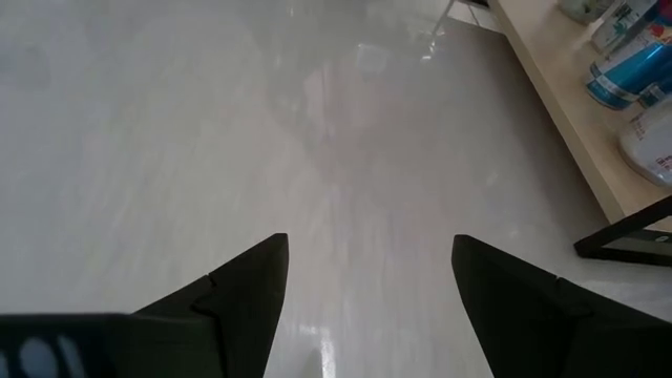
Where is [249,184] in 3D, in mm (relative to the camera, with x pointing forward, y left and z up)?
(219, 57, 5)

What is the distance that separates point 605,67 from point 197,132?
1.204 ft

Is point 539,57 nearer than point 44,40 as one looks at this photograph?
No

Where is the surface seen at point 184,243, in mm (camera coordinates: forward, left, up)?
(185, 84, -28)

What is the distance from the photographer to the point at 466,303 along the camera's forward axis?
0.314 ft

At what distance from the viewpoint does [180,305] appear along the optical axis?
0.202 ft

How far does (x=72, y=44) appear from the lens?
0.789 feet

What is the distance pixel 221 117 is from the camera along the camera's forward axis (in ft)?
0.800

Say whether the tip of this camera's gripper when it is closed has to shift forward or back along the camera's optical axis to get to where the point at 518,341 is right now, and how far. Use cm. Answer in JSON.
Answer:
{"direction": "back", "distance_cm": 3.6}

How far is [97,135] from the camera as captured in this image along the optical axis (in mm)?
206

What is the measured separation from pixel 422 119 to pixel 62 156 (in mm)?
268

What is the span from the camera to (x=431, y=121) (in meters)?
0.316

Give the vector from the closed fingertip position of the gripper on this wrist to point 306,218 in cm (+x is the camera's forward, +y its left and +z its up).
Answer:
(10.8, 3.1, 0.1)

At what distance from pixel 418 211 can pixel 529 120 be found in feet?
0.704

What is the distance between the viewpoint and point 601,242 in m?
0.253

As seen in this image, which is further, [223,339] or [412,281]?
[412,281]

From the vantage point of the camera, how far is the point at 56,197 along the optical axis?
178mm

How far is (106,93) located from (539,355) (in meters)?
0.269

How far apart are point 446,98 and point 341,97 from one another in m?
0.119

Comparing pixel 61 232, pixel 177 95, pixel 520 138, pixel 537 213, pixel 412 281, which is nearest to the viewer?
pixel 61 232

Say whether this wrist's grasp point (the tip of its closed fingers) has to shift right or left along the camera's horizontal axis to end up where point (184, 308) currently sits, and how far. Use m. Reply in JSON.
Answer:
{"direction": "left", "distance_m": 0.038}

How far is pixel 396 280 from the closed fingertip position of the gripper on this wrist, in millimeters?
111

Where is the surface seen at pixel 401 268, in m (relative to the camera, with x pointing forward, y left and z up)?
(0.217, -0.040, -0.049)

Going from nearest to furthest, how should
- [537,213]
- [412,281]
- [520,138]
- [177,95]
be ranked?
[412,281]
[177,95]
[537,213]
[520,138]

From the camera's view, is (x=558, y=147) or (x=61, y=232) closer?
(x=61, y=232)

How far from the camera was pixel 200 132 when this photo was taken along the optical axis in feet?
0.756

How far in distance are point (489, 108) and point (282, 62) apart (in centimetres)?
21.8
